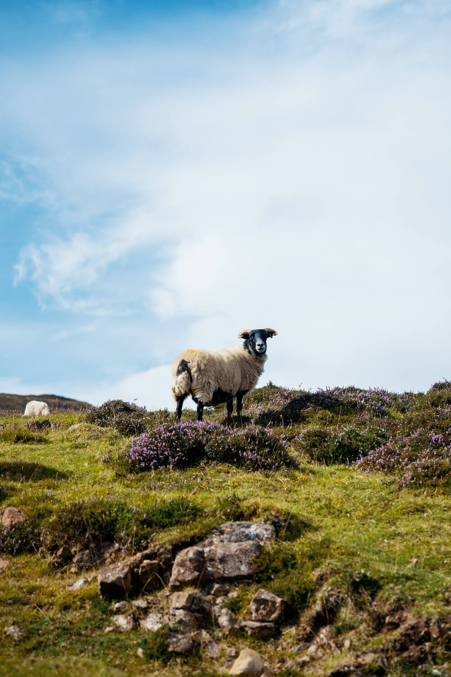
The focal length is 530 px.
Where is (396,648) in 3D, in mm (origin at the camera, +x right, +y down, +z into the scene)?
(1870, 3382, 5738)

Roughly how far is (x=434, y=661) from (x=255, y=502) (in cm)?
356

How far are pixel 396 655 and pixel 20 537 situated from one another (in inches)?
241

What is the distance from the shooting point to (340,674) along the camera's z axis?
5.59 metres

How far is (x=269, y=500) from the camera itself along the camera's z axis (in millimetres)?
9070

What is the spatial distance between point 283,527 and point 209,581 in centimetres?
142

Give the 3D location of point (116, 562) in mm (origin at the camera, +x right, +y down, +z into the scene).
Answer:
(-1628, 3326, 7816)

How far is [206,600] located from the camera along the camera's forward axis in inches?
268

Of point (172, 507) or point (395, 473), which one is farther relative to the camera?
point (395, 473)

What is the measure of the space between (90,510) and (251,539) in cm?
272

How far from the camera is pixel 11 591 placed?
7441 mm

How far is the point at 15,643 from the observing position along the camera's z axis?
631 centimetres

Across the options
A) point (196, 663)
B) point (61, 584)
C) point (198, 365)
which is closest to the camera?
point (196, 663)

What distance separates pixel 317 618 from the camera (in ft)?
20.9

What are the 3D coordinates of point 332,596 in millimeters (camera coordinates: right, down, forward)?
(1310, 3172, 6453)

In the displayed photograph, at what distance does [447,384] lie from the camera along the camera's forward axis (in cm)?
1986

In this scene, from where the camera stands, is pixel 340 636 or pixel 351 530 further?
pixel 351 530

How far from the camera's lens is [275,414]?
16.3 metres

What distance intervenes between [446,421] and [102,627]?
9684mm

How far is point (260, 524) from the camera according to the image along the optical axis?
7.86 m

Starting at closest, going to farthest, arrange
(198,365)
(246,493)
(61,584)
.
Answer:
(61,584) → (246,493) → (198,365)

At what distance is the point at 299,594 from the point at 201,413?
864 centimetres

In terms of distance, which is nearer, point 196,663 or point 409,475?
point 196,663
